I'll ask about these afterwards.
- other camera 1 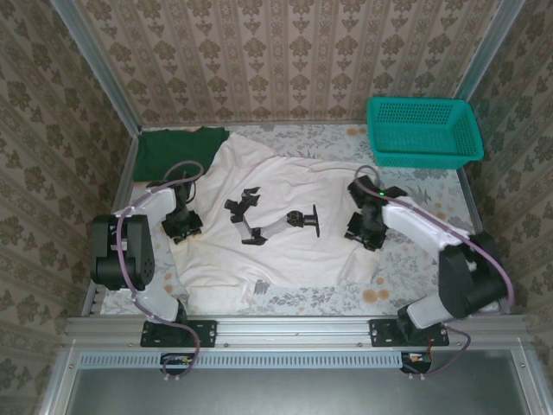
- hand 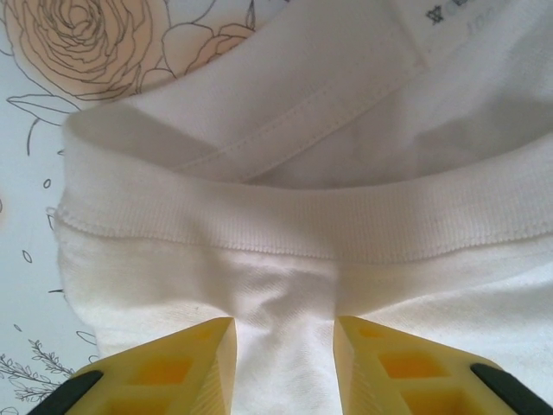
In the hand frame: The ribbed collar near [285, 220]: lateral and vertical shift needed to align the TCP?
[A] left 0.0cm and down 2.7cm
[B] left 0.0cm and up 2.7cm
B

